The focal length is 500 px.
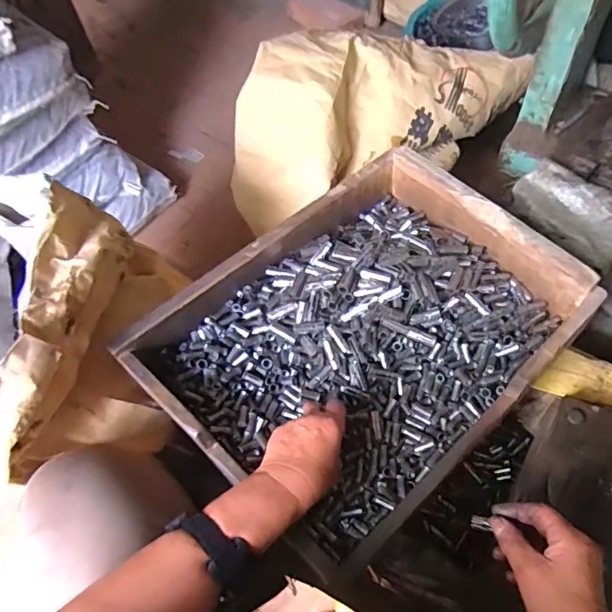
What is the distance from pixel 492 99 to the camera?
0.978 metres

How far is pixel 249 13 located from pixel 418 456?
5.518 feet

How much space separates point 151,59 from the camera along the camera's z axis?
1610mm

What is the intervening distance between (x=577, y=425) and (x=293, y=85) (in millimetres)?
697

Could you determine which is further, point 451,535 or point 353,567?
point 451,535

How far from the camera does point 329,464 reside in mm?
476

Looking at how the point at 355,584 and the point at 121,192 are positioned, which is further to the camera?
the point at 121,192

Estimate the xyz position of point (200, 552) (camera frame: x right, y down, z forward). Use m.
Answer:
(-0.084, 0.202, 0.394)

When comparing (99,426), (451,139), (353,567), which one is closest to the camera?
(353,567)

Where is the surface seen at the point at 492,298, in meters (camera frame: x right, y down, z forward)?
(0.240, -0.006, 0.621)

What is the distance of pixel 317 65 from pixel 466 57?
12.35 inches

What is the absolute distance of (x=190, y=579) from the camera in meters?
0.381

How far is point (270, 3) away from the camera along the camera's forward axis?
181.0cm

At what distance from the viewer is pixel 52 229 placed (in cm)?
58.2

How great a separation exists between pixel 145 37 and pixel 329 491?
1.567 metres

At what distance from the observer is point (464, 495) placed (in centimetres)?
64.7

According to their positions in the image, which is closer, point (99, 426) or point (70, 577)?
point (70, 577)

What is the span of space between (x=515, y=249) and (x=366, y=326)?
20.5 centimetres

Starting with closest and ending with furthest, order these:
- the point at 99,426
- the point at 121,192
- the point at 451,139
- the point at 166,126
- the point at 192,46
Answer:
1. the point at 99,426
2. the point at 451,139
3. the point at 121,192
4. the point at 166,126
5. the point at 192,46

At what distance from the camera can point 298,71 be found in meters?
0.901

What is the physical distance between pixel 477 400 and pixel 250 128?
0.627 meters

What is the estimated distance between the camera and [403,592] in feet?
1.718

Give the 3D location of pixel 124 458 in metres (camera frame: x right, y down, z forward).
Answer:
(-0.170, 0.149, 0.485)
